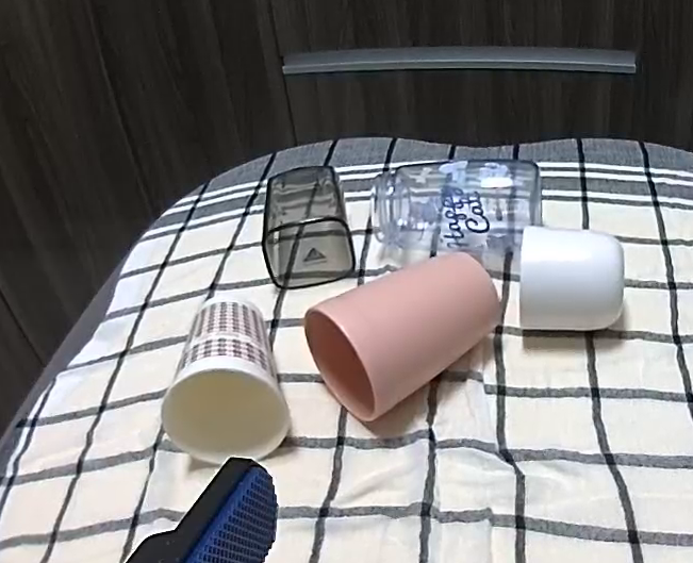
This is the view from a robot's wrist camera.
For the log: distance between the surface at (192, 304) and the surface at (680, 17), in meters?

around 0.808 meters

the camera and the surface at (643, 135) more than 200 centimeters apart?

no

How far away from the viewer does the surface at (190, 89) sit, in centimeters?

around 119.4 centimeters

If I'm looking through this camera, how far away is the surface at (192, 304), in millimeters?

around 515 millimeters

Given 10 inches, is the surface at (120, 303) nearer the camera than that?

no

